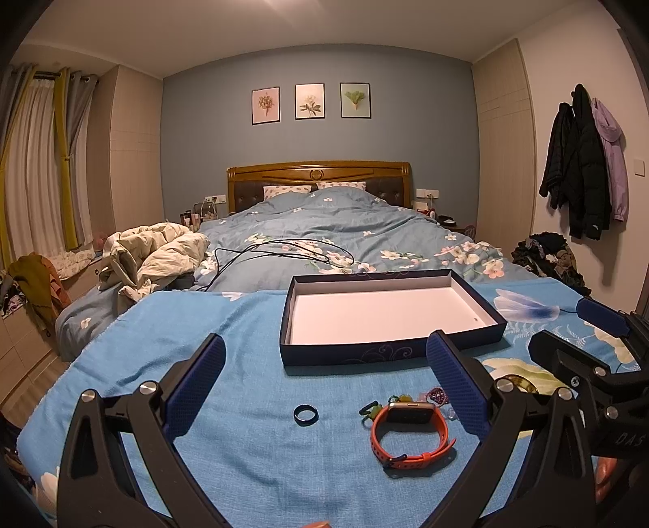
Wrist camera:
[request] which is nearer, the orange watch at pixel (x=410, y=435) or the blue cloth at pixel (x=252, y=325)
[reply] the orange watch
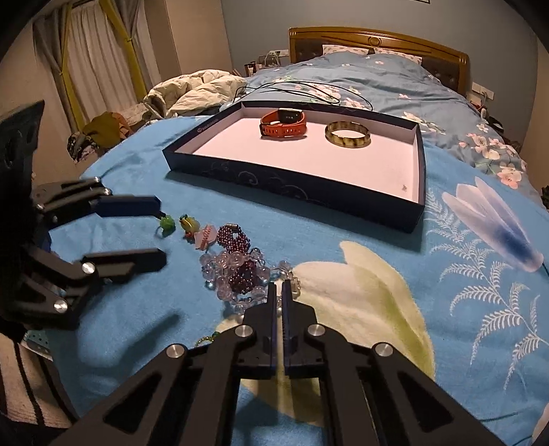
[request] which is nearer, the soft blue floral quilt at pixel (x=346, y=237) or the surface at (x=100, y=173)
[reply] the soft blue floral quilt at pixel (x=346, y=237)
